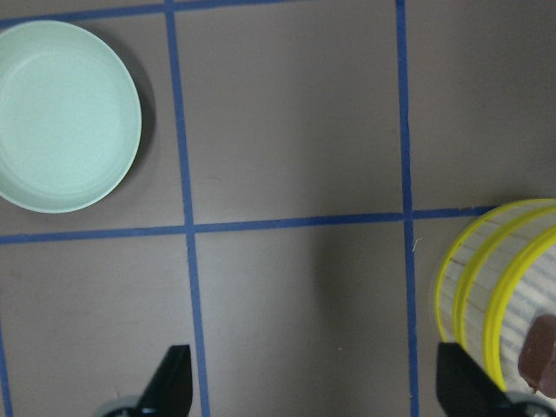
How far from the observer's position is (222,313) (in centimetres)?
45.7

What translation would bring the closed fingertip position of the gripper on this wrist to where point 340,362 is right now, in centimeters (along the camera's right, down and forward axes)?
(5.5, 11.7, 29.5)

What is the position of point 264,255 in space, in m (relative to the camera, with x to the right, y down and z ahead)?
(-0.019, 0.054, 0.449)

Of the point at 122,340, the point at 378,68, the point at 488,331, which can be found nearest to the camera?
the point at 488,331

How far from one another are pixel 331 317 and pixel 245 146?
0.213 meters

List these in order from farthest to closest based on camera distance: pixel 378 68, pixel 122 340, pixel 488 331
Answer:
1. pixel 122 340
2. pixel 378 68
3. pixel 488 331

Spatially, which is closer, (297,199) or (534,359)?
(534,359)

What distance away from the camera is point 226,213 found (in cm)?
44.7

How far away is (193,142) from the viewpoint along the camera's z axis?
1.448 ft

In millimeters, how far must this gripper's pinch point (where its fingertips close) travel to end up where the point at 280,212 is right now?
289

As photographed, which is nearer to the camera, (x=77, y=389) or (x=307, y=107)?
(x=307, y=107)

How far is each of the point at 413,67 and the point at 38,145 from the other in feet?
1.372

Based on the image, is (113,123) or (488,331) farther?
(113,123)

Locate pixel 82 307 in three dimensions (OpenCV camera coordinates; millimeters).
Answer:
(-231, 115, 464)

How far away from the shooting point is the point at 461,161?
16.91 inches

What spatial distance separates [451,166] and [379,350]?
0.716ft

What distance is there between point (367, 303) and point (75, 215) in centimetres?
34.4

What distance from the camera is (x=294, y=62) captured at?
42.9cm

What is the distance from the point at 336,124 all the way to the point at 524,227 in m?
0.204

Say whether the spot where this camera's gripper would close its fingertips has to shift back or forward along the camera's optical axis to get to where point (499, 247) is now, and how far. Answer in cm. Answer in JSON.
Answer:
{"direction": "forward", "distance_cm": 19.3}

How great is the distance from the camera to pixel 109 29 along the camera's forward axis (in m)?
0.434

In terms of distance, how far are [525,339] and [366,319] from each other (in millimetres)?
154

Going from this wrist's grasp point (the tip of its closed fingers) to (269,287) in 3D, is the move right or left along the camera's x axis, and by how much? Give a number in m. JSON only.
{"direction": "left", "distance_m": 0.025}

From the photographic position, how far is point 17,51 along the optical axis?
43.1 cm

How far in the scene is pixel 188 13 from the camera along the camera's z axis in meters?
0.429

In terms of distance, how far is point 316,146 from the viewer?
43.6 cm

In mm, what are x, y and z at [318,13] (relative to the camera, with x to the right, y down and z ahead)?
(39, -205, 423)
